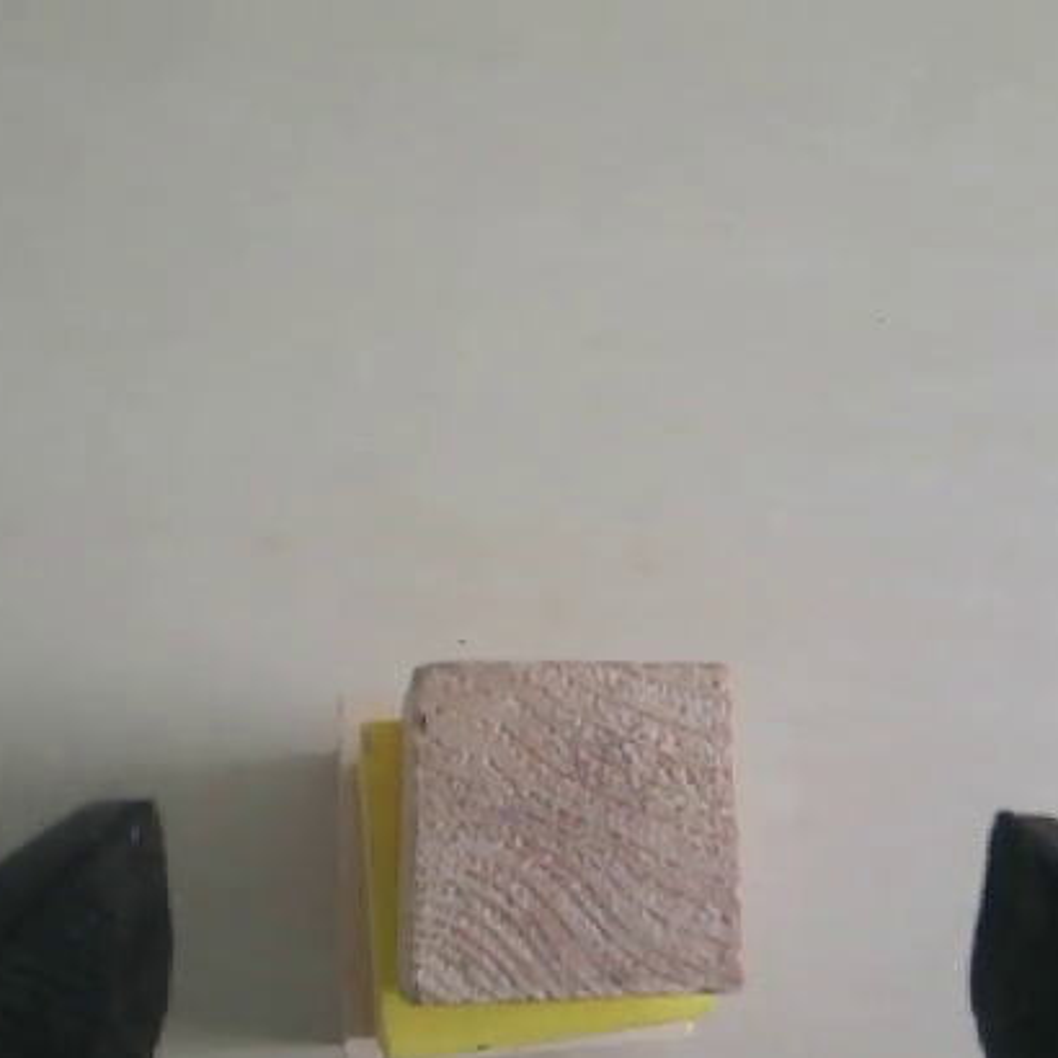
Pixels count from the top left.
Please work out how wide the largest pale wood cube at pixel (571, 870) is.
2.0 inches

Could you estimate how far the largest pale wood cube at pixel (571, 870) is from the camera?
7.3 inches

